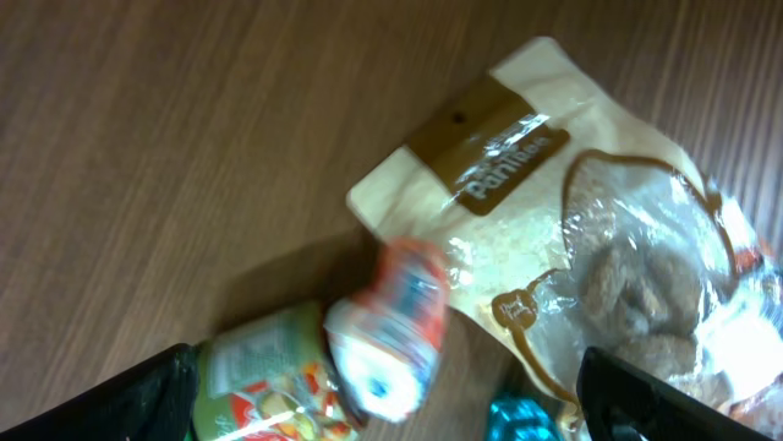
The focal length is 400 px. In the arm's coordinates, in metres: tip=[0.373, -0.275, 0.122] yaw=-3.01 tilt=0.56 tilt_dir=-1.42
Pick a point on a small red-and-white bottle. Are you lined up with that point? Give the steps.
Small red-and-white bottle: at (392, 320)
Going straight down, the gripper lands at: (389, 327)
Offset right in the picture ≈ 0.001 m
Offset up in the picture ≈ 0.003 m
Picture right, in the arm's axes = (cos(yaw), sin(yaw)) = (cos(-3.01), sin(-3.01)) = (-0.991, -0.131)
Picture up, in the arm's axes = (-sin(yaw), cos(yaw)) = (0.131, -0.991)
Move = offset right × picture right + offset up × picture up = 0.001 × (-0.991, -0.131) + 0.003 × (0.131, -0.991) = (-0.001, -0.003) m
Goal = tip + move = (0.373, -0.275) + (-0.001, -0.003) = (0.372, -0.278) m
Length of the move = √((-0.001)² + (-0.003)²) = 0.003 m
Lined up (within 0.02 m)? 0.003 < 0.02, so yes
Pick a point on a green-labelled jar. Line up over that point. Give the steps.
Green-labelled jar: at (263, 380)
Going straight down, the gripper lands at: (389, 327)
Offset right in the picture ≈ -0.051 m
Offset up in the picture ≈ -0.021 m
Picture right, in the arm's axes = (cos(yaw), sin(yaw)) = (cos(-3.01), sin(-3.01)) = (-0.991, -0.131)
Picture up, in the arm's axes = (-sin(yaw), cos(yaw)) = (0.131, -0.991)
Move = offset right × picture right + offset up × picture up = -0.051 × (-0.991, -0.131) + (-0.021) × (0.131, -0.991) = (0.048, 0.027) m
Goal = tip + move = (0.373, -0.275) + (0.048, 0.027) = (0.421, -0.248) m
Length of the move = √(0.048² + 0.027²) = 0.055 m
Lined up to begin with (within 0.02 m)? 0.055 ≥ 0.02, so no
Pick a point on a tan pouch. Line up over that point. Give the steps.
Tan pouch: at (587, 246)
Going straight down, the gripper lands at: (389, 327)
Offset right in the picture ≈ 0.100 m
Offset up in the picture ≈ 0.036 m
Picture right, in the arm's axes = (cos(yaw), sin(yaw)) = (cos(-3.01), sin(-3.01)) = (-0.991, -0.131)
Picture up, in the arm's axes = (-sin(yaw), cos(yaw)) = (0.131, -0.991)
Move = offset right × picture right + offset up × picture up = 0.100 × (-0.991, -0.131) + 0.036 × (0.131, -0.991) = (-0.094, -0.049) m
Goal = tip + move = (0.373, -0.275) + (-0.094, -0.049) = (0.279, -0.324) m
Length of the move = √((-0.094)² + (-0.049)²) = 0.106 m
Lined up to begin with (within 0.02 m)? 0.106 ≥ 0.02, so no
